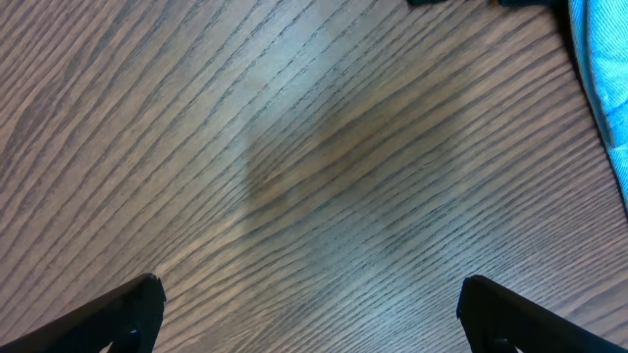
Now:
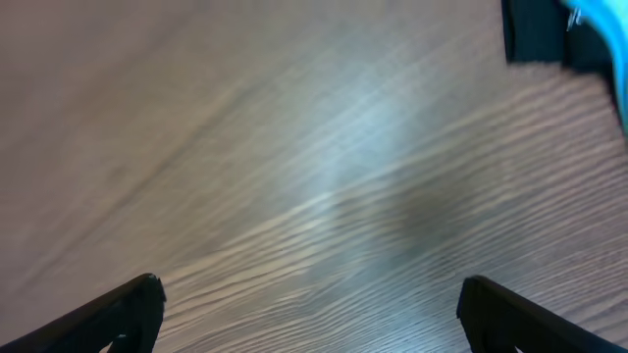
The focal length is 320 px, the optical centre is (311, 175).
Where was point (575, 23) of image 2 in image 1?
out of view
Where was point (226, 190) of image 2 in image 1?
[59, 260]
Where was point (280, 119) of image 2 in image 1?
[97, 147]
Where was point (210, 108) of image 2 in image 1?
out of view
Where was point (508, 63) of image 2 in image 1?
[411, 5]
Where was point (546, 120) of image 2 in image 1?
[476, 85]
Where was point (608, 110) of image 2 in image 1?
[560, 56]
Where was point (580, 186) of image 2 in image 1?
[529, 173]
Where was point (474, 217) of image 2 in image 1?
[397, 236]
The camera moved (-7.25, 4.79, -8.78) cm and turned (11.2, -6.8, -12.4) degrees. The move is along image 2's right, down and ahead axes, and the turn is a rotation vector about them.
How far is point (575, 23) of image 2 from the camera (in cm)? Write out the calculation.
Match in image 1: out of view, so can't triangulate
Depth ≈ 21.9 cm
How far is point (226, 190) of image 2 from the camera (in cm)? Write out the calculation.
Match in image 1: (59, 260)
Lens distortion: small
Corrected for the turn = (59, 260) rotated by (-11.2, 6.8, 12.4) degrees = (86, 268)
Shift in x = 86 - 226 = -140 px
Pixels from centre = 86 - 311 = -225 px
Depth = (focal length * move right - pixels from centre * move ahead) / shift = (320 * (-7.25) - (-225) * (-8.78)) / (-140) = (-2320 - 1975.5) / (-140) = -4295.5 / (-140) = 30.7 cm
